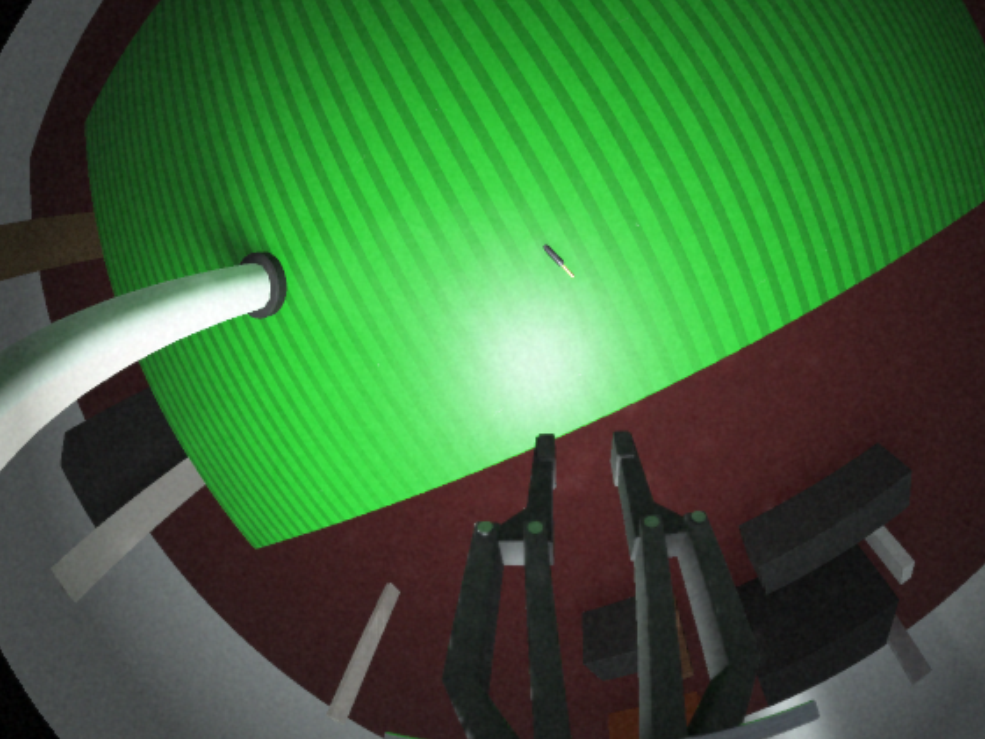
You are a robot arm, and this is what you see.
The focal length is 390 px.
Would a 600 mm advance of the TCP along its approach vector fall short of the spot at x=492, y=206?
nope
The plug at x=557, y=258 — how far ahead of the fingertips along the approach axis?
Measured along the approach axis, the fingertips are short of the plug at x=557, y=258 by 282 mm.
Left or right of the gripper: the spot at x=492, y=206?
For alignment with the spot at x=492, y=206, the direction of travel is left.
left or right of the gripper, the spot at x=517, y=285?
The lateral correction needed for the spot at x=517, y=285 is to the left.
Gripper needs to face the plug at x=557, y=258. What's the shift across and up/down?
The alignment correction needed for the plug at x=557, y=258 in the gripper frame is 6 mm to the left and 1 mm up.
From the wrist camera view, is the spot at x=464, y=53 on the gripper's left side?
yep
